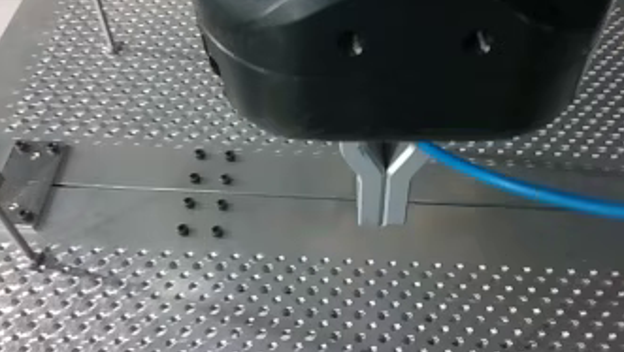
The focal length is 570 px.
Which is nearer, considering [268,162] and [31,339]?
[31,339]

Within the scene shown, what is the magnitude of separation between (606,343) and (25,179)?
1.760 feet

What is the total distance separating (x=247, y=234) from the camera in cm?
52.5

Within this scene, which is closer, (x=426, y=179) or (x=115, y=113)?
(x=426, y=179)

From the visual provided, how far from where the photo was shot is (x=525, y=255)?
20.23 inches

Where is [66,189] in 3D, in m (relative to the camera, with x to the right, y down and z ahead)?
(-0.231, 0.013, 0.554)

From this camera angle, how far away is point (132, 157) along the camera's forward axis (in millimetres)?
580

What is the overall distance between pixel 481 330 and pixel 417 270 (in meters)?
0.074

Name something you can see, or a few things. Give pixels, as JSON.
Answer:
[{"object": "blue cable", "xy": [543, 198]}]

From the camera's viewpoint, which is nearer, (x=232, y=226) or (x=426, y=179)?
(x=232, y=226)

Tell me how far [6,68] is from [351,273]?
1.486 ft

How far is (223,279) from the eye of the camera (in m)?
0.494

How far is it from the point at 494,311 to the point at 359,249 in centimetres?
12.8

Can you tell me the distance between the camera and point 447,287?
0.493 meters

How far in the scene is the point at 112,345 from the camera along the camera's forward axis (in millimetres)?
458

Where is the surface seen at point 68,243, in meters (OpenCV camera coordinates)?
(-0.214, 0.060, 0.517)

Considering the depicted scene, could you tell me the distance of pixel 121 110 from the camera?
0.620 m

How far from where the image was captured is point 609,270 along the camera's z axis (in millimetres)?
506
